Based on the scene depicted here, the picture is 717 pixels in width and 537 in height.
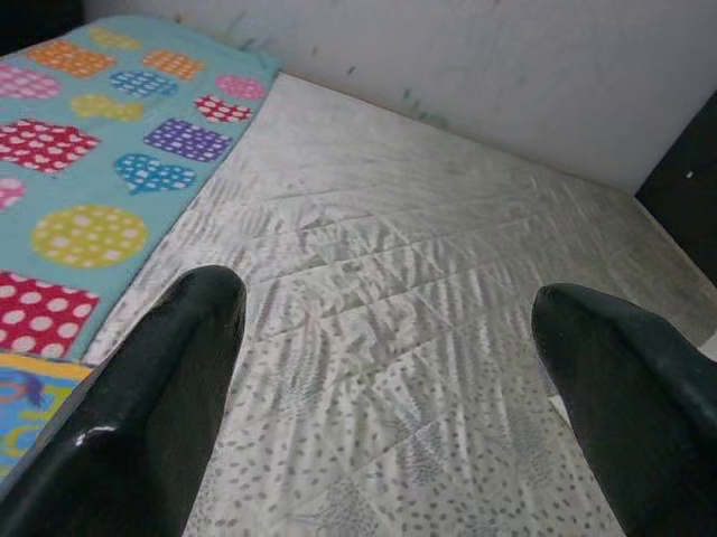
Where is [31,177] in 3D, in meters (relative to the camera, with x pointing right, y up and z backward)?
(-0.459, 0.130, -0.630)

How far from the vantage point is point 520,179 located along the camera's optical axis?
1.256m

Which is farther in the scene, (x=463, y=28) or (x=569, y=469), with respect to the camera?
(x=463, y=28)

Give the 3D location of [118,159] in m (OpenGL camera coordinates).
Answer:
(-0.390, 0.178, -0.725)

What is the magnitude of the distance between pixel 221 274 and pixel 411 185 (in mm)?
936

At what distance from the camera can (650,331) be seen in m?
0.071

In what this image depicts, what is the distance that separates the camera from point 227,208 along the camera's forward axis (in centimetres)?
72.3

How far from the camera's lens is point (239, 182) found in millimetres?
788

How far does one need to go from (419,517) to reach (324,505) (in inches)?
3.76

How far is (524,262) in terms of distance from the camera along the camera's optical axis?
0.905 metres

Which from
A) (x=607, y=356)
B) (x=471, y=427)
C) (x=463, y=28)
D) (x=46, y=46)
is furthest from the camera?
(x=463, y=28)

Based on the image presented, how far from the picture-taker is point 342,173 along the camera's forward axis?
3.073 ft

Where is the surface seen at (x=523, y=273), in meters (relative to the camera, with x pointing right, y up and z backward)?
(0.306, -0.006, -0.868)

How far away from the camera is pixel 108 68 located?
0.933 metres

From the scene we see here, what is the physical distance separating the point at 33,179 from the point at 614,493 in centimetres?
76.1

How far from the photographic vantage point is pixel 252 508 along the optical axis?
402 mm

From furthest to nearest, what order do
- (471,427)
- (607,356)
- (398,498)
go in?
(471,427)
(398,498)
(607,356)

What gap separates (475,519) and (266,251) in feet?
1.428

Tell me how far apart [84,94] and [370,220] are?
0.575m

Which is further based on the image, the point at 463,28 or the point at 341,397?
the point at 463,28

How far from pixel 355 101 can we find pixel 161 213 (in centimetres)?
79.5

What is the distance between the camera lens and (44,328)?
468 millimetres

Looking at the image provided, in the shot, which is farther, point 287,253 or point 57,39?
point 57,39
